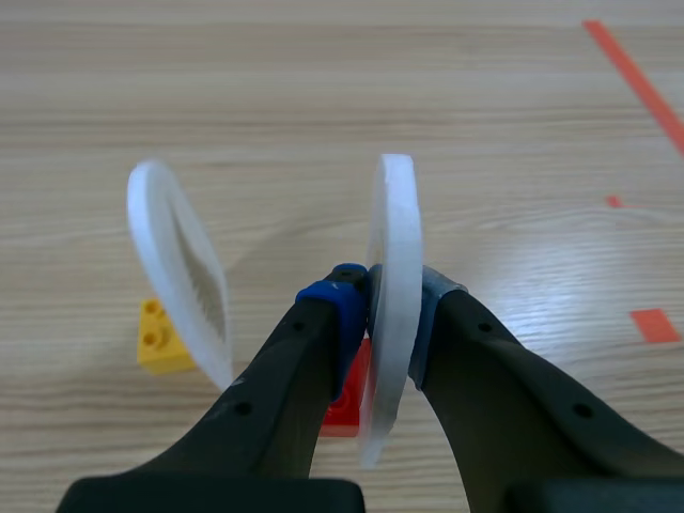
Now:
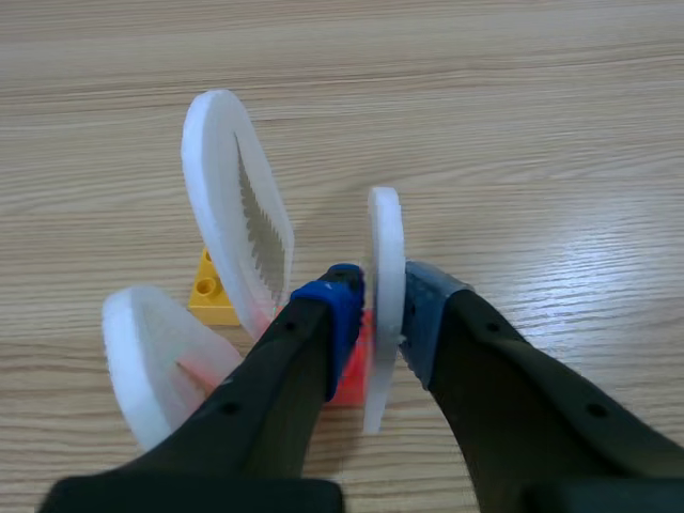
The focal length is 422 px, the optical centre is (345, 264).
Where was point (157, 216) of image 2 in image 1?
[104, 254]
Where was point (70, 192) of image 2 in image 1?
[15, 228]
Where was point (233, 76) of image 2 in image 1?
[187, 118]
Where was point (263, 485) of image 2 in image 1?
on the gripper
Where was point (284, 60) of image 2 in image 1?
[238, 105]
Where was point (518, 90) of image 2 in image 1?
[452, 144]
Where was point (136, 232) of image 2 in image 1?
[81, 270]
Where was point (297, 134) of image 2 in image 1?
[245, 178]
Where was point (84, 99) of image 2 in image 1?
[37, 134]
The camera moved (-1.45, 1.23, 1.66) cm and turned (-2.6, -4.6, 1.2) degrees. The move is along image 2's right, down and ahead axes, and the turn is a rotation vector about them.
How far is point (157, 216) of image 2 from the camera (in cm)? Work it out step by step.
In image 1: (104, 254)
Lens distortion: small
Corrected for the turn = (104, 254) rotated by (2.6, 4.6, -1.2) degrees = (146, 240)
Shift in y = 240 - 216 = 24 px
Pixels from centre = 240 - 264 = -24 px
Depth = (focal length * move down - pixels from centre * move ahead) / shift = (422 * 1.23 - (-24) * 1.66) / 24 = (519.06 - (-39.84)) / 24 = 558.9 / 24 = 23.3 cm
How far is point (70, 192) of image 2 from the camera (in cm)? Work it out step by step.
In image 1: (15, 228)
Lens distortion: small
Corrected for the turn = (15, 228) rotated by (2.6, 4.6, -1.2) degrees = (64, 217)
Shift in y = 217 - 192 = 25 px
Pixels from centre = 217 - 264 = -47 px
Depth = (focal length * move down - pixels from centre * move ahead) / shift = (422 * 1.23 - (-47) * 1.66) / 25 = (519.06 - (-78.02)) / 25 = 597.08 / 25 = 23.9 cm
